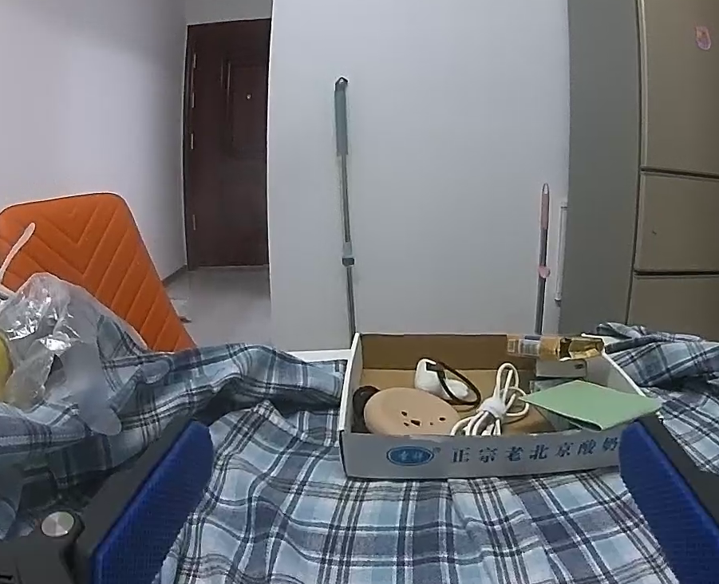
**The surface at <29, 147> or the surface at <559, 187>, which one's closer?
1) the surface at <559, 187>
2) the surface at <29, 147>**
1) the surface at <559, 187>

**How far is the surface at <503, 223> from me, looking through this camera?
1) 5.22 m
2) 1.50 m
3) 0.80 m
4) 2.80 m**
2) 1.50 m

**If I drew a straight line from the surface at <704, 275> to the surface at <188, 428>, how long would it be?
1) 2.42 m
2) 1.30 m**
2) 1.30 m

